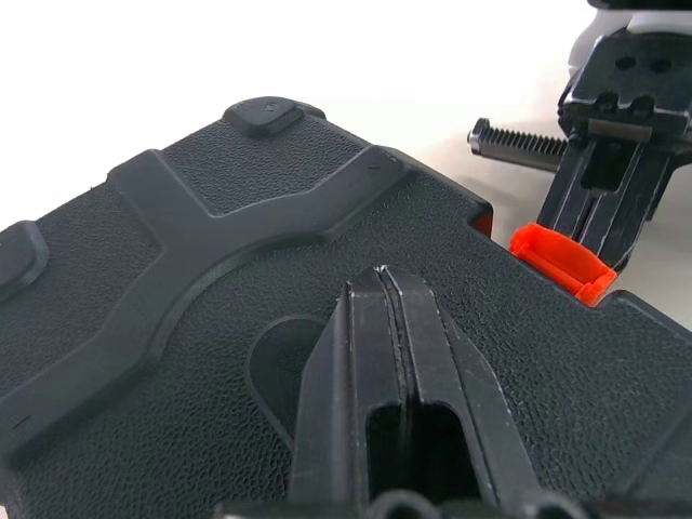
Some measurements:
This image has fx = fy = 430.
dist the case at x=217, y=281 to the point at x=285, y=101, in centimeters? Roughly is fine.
About 6 cm.

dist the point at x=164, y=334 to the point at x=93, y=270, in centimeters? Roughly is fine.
About 3 cm.

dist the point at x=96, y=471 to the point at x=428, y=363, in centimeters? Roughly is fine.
About 7 cm.

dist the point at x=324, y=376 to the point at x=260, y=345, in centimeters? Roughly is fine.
About 4 cm.

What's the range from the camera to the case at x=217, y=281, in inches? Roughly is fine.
About 4 in from the camera.

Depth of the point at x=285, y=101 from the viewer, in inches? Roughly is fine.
Depth: 5 in.

